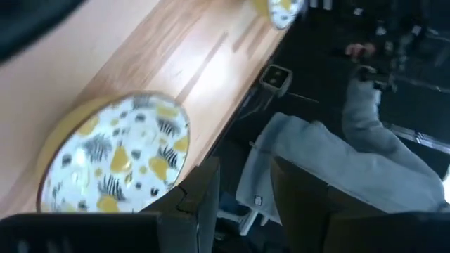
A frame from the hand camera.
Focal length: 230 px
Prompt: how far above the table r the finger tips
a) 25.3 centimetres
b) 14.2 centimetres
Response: b

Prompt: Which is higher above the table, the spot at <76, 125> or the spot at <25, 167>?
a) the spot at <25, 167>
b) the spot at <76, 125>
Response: b

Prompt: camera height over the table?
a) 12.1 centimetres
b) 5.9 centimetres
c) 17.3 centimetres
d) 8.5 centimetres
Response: c

